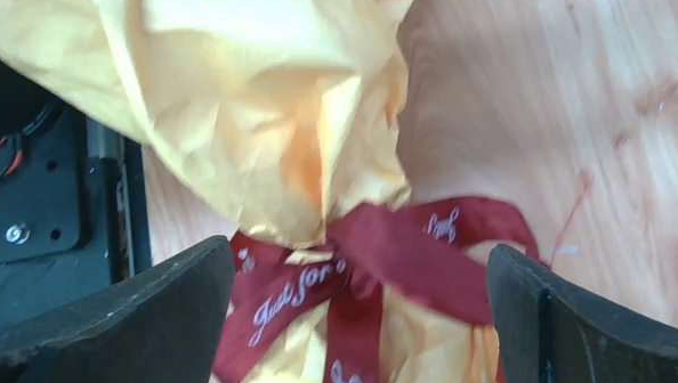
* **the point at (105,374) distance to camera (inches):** 3.3
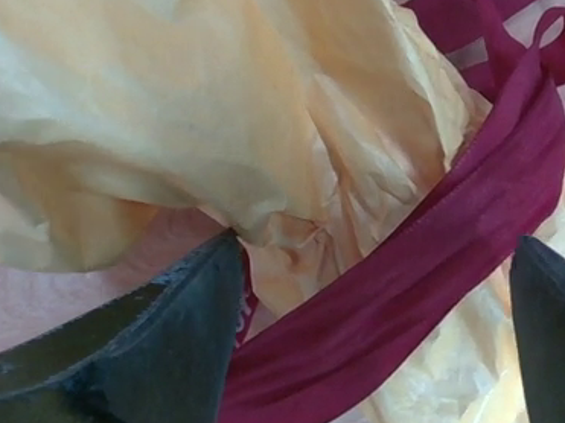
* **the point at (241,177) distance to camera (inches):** 5.0
